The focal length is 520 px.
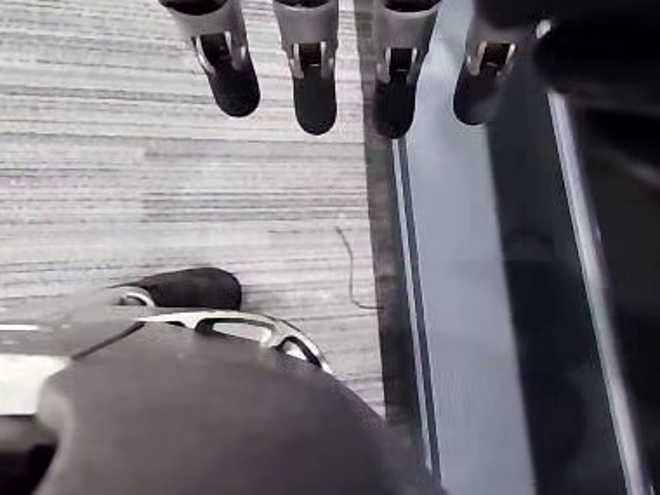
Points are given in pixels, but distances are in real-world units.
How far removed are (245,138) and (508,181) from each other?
0.971ft

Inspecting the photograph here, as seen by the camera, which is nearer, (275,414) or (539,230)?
(275,414)

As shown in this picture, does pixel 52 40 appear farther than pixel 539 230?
Yes

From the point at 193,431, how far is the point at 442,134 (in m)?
0.474

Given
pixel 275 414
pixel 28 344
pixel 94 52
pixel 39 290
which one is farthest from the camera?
pixel 94 52

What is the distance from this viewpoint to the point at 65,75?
58.7 cm

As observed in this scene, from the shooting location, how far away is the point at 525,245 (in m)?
0.514

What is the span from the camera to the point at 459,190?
0.512 m

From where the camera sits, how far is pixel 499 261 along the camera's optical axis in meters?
0.506

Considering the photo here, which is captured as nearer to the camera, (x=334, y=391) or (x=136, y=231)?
(x=334, y=391)

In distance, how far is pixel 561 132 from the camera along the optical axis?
0.540m

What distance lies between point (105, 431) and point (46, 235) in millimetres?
535

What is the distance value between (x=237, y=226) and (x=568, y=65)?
1.782ft

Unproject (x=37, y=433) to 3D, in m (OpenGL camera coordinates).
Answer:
(-0.048, -0.031, -0.092)

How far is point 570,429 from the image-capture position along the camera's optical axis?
0.489 metres

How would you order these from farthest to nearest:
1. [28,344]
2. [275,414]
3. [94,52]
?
[94,52] → [28,344] → [275,414]

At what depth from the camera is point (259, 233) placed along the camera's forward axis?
601mm

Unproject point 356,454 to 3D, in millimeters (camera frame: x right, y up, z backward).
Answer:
(5, -35, -89)

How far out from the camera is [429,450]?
1.509ft

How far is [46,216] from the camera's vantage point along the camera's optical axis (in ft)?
1.845

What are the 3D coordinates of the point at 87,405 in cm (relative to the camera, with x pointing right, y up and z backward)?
(-4.1, -2.7, -9.5)

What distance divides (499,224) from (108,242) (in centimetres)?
40.0

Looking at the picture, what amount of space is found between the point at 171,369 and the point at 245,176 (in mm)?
515
